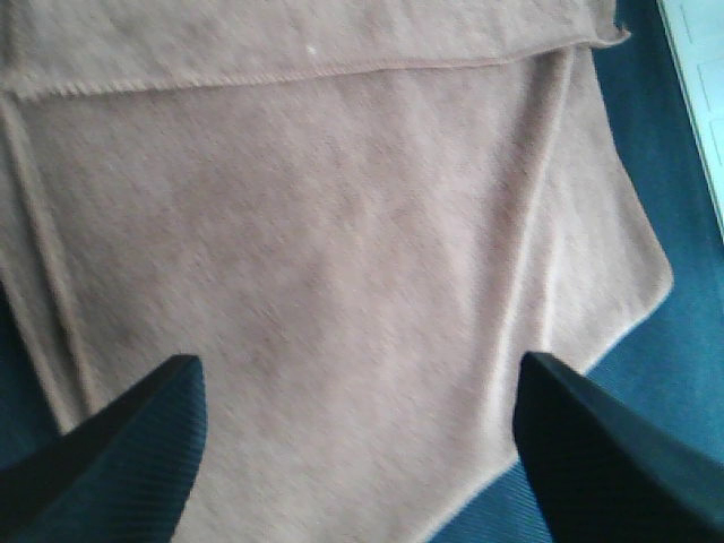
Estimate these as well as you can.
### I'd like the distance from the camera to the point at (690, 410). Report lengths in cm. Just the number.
40.4

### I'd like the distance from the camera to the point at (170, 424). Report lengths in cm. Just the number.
9.9

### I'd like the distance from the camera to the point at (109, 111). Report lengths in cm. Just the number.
14.6

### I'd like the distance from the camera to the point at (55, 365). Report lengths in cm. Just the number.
13.3

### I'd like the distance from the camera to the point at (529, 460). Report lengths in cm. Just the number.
11.3

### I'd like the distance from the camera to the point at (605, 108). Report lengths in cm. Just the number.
35.8

